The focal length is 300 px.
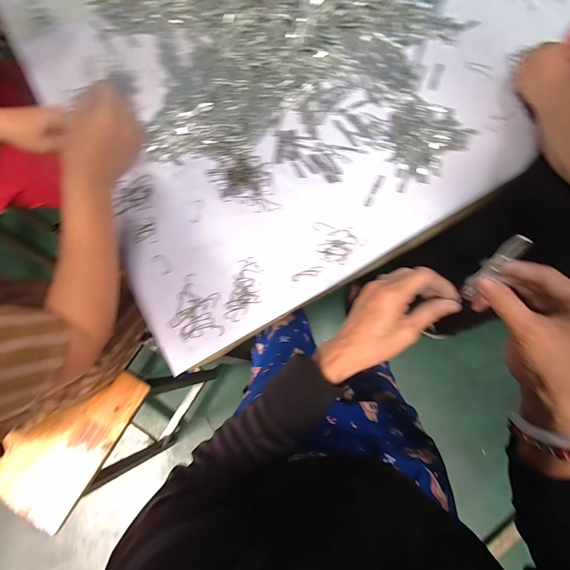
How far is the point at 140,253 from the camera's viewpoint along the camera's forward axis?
495 millimetres

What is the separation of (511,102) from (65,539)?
1.77 meters

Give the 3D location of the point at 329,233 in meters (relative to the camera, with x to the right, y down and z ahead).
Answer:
(0.075, -0.087, 0.506)

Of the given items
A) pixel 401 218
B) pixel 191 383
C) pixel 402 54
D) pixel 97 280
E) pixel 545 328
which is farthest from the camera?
pixel 191 383

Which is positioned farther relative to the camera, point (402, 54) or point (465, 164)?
point (402, 54)

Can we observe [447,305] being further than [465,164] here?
No

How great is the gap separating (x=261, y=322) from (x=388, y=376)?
429mm

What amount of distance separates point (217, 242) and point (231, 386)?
80.8 centimetres

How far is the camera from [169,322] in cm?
46.5

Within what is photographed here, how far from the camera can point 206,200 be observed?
0.53 meters

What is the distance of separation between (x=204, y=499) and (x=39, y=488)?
603 mm

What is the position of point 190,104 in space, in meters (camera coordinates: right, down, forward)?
(-0.175, -0.335, 0.563)

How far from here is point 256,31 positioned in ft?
1.90

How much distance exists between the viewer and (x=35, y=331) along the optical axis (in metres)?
0.31

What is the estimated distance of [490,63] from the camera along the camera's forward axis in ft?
1.90

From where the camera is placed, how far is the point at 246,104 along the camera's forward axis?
56.2 centimetres

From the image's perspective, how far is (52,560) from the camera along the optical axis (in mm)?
1036

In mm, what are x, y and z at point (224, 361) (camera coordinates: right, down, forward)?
(-165, 209, 826)

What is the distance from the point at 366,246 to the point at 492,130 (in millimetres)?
324

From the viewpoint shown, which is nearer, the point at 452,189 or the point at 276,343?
the point at 452,189

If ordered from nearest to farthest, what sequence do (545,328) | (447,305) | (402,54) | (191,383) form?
1. (545,328)
2. (447,305)
3. (402,54)
4. (191,383)

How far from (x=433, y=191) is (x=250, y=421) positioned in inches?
18.32

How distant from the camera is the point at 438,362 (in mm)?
1171
